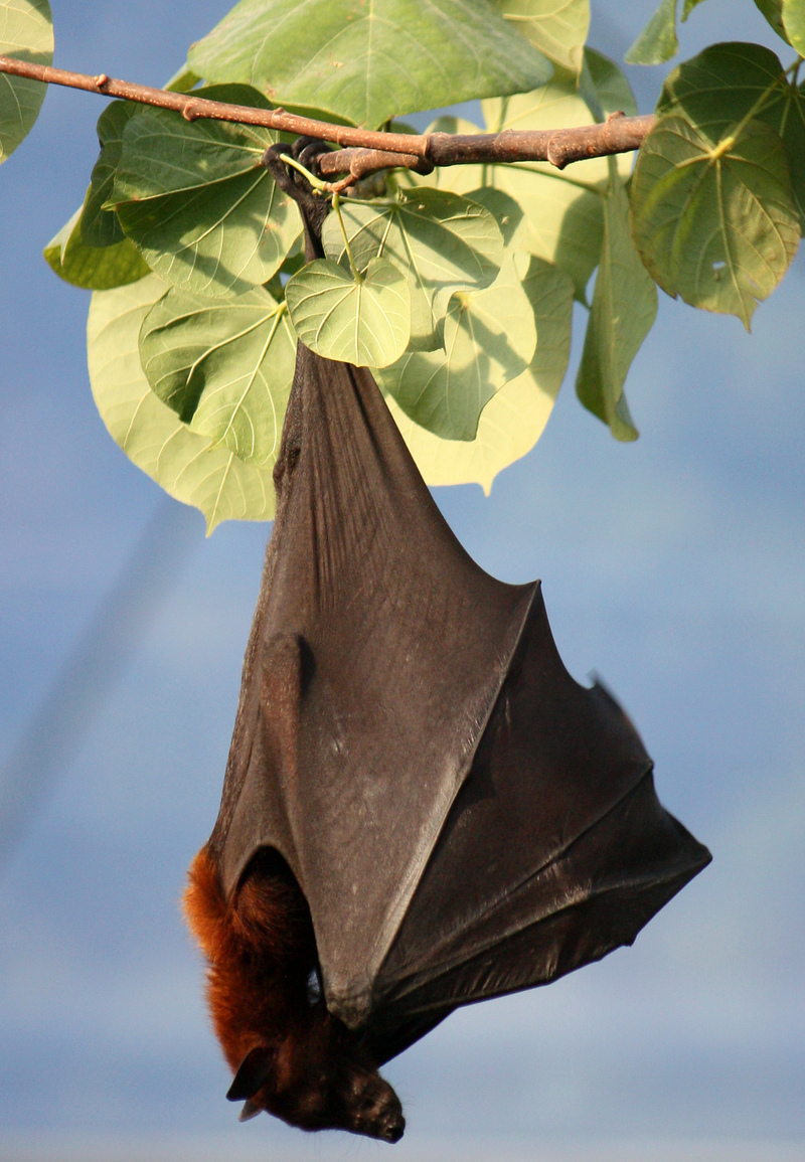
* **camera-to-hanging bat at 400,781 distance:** 58.6 cm
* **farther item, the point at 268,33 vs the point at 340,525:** The point at 340,525
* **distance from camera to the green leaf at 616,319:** 57.5 cm
